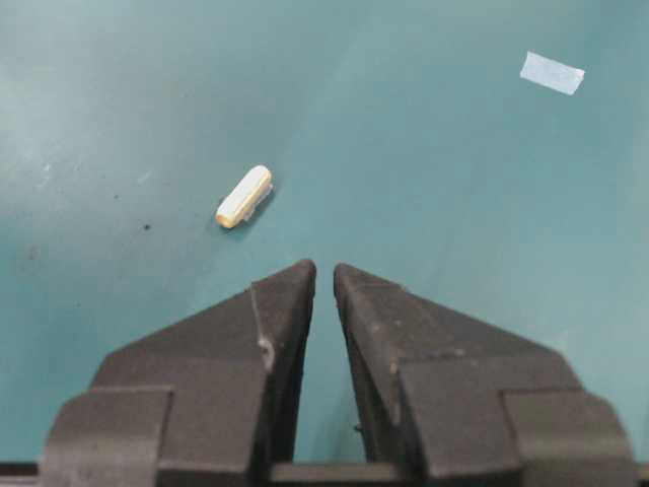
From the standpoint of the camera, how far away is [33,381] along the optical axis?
174 mm

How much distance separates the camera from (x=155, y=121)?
226 millimetres

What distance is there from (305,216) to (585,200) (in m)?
0.11

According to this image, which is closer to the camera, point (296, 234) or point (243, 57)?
point (296, 234)

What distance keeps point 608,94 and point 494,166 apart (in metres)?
0.08

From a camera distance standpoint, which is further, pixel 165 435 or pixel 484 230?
pixel 484 230

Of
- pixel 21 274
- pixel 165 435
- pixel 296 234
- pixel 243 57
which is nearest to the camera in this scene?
pixel 165 435

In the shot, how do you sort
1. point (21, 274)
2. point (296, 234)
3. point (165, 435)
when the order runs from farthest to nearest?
point (296, 234) → point (21, 274) → point (165, 435)

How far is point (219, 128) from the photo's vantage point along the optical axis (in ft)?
0.76

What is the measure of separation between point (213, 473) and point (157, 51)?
0.20 m

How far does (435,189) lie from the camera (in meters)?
0.23

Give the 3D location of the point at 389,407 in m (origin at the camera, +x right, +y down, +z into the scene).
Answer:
(0.010, 0.022, 0.093)

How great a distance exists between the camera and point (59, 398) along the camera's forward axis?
0.17 metres

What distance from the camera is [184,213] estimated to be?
210 mm

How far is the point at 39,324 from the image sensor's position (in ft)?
0.60

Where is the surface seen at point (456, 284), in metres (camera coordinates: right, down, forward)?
(0.045, 0.011, 0.216)

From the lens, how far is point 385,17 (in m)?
0.28

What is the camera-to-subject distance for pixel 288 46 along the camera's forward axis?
0.26 metres

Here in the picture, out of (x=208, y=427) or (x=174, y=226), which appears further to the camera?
(x=174, y=226)

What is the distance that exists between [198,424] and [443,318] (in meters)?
0.05

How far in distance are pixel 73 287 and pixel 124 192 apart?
1.43 inches

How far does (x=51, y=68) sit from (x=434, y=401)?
199 mm

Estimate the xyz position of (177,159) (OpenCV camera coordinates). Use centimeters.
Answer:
(-4.8, -3.1, 22.0)
